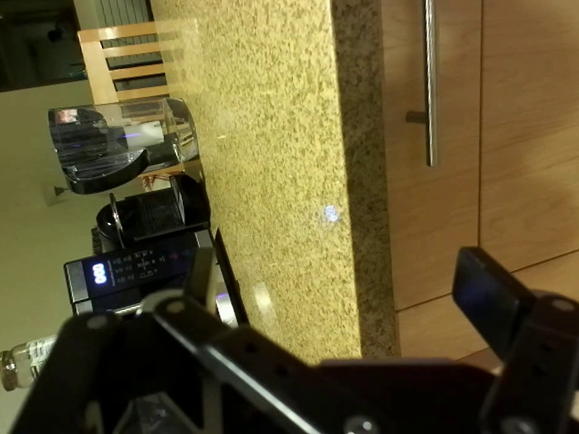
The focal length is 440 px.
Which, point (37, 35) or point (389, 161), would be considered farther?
point (37, 35)

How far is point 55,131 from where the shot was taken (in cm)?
75.7

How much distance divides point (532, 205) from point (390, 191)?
0.18m

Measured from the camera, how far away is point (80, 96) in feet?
13.02

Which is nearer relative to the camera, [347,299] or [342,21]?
[342,21]

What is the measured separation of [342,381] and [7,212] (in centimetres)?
462.9

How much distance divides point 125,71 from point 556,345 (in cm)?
137.1

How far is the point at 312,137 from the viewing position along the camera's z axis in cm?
38.1

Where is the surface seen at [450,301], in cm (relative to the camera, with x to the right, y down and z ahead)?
(16.6, 8.8, 47.3)

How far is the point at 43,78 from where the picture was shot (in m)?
3.88

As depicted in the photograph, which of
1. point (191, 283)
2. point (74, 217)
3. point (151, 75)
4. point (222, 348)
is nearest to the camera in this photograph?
point (222, 348)

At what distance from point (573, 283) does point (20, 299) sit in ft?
9.45

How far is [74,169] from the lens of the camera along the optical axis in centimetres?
75.8

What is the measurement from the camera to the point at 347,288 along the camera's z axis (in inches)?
15.28

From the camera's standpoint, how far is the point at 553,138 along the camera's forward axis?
1.550 ft

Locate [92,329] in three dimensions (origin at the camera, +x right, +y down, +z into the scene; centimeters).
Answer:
(-4.6, 2.6, 9.9)

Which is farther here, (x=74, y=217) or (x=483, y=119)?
(x=74, y=217)

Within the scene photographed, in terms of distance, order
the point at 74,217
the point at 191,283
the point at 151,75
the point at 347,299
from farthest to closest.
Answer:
the point at 74,217
the point at 151,75
the point at 347,299
the point at 191,283

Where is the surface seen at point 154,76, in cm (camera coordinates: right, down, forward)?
(-40.7, -42.5, 130.7)

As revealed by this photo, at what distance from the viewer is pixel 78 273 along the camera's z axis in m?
0.77

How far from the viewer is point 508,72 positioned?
42.9 cm

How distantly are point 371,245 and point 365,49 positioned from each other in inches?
6.03

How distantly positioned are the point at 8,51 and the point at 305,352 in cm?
437.7
